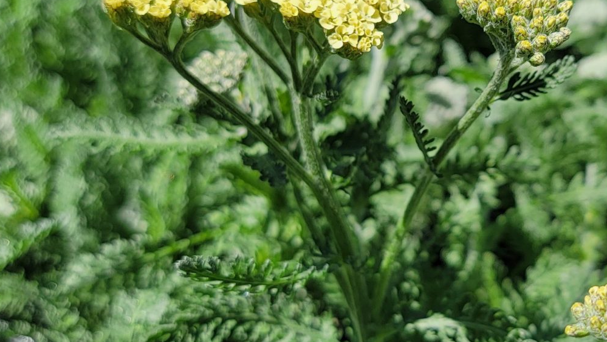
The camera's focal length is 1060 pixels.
1. what depth is the branching flower stalk at pixel (305, 41) at
A: 0.146 meters
B: 0.266 meters
C: 0.483 meters
B
2. Q: distance between the branching flower stalk at pixel (305, 41) and the fern-like leaf at pixel (244, 273)?
A: 0.038 meters
B: 0.060 meters
B
